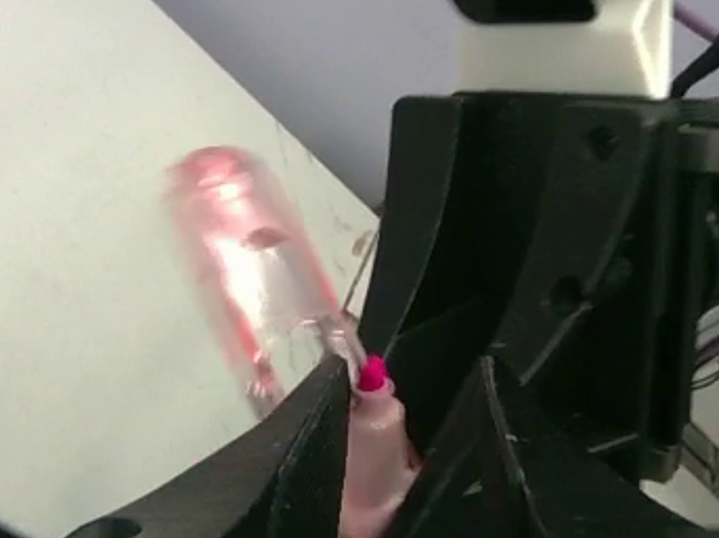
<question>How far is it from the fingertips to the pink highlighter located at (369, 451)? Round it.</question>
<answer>0.02 m</answer>
